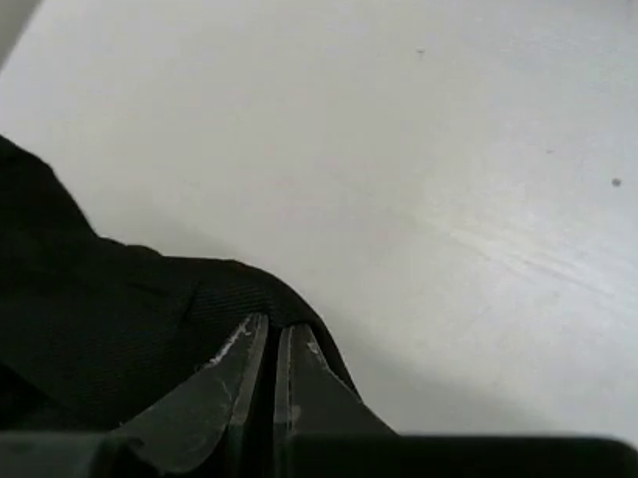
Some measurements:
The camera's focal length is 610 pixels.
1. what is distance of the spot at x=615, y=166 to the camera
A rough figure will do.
489 mm
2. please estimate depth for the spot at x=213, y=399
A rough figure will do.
89 mm
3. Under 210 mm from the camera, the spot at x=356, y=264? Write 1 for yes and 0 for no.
0
